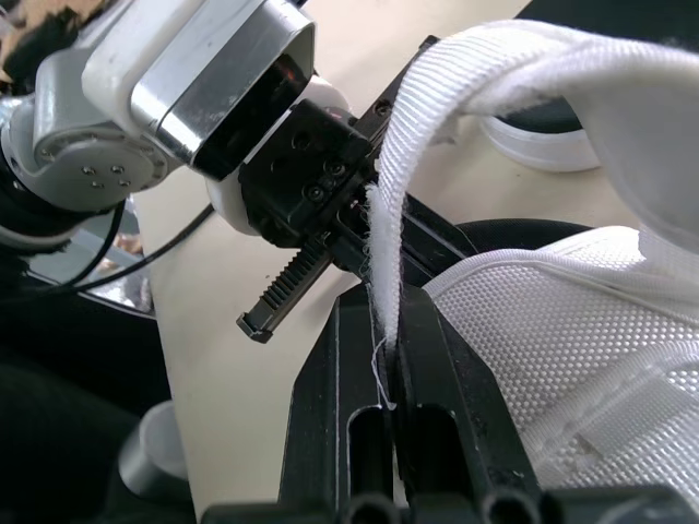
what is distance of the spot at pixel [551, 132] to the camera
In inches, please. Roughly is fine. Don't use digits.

six inches

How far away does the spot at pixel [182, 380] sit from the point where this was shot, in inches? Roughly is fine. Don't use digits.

nine inches

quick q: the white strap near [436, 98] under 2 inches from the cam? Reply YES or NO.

NO

